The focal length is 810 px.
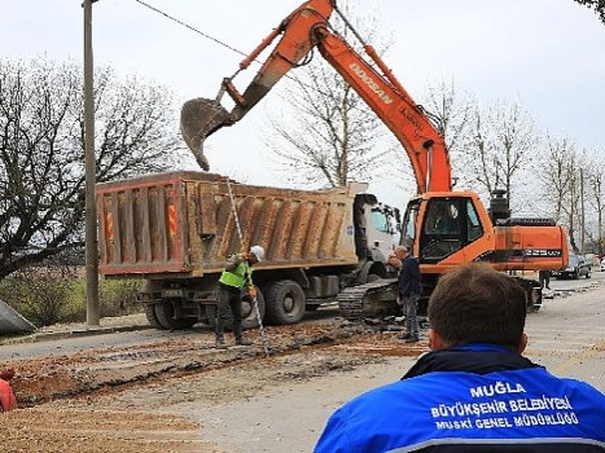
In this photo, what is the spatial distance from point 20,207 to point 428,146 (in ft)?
44.5

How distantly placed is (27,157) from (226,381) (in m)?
18.5

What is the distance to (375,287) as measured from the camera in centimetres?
1617

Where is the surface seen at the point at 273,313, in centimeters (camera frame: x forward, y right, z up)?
(1665, -58, -179)

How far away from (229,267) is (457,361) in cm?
1094

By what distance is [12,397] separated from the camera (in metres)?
8.34

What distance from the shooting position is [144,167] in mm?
28070

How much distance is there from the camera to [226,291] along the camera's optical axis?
1289 centimetres

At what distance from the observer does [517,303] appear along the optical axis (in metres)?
2.32

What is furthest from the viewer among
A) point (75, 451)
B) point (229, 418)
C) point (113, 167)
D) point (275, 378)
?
point (113, 167)

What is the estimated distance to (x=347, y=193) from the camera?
18.9 meters

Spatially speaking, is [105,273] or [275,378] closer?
[275,378]

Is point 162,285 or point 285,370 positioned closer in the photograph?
point 285,370

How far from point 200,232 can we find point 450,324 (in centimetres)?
1296

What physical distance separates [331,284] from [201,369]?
813 cm

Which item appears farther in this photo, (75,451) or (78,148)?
(78,148)

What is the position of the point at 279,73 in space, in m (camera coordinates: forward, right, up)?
(16.01, -0.46, 3.02)

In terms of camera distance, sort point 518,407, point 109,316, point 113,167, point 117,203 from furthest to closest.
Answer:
point 113,167
point 109,316
point 117,203
point 518,407

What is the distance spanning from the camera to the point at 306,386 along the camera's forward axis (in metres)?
9.31

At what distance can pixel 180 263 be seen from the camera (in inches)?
586

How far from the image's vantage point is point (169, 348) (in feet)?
41.6

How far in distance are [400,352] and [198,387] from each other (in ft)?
12.8

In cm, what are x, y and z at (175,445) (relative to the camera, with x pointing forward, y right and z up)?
(626, -98, -169)
